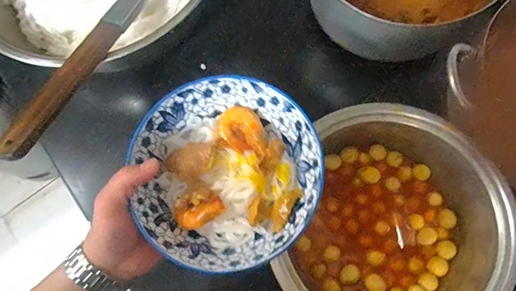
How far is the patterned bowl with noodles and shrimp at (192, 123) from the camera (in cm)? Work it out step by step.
Edges: (227, 74), (227, 273)
Real span ≈ 18.8 cm
Span in the image = 273 - 74 = 199 px
Focal length ≈ 360 px
Distance = focal length · real span / span in the image = 360 · 18.8 / 199 = 34.0 cm
